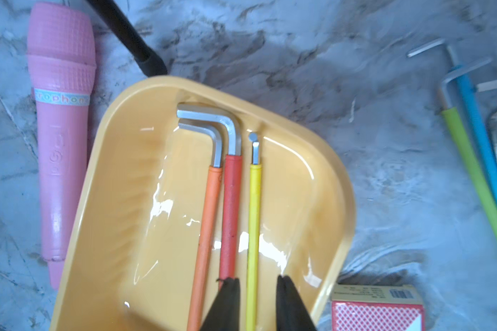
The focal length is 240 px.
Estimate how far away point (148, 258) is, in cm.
22.1
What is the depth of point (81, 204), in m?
0.155
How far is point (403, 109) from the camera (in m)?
0.178
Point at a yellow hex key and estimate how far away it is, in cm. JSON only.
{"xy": [255, 168], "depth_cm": 18.9}
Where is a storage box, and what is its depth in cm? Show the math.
Pixel: (378, 314)
Edges: (332, 326), (424, 326)
Size in pixels = 424 - 332 = 92 px
True size ≈ 6.4 cm
Distance from the camera = focal length · true size / size in pixels = 240 · 6.4 / 92 = 16.7 cm
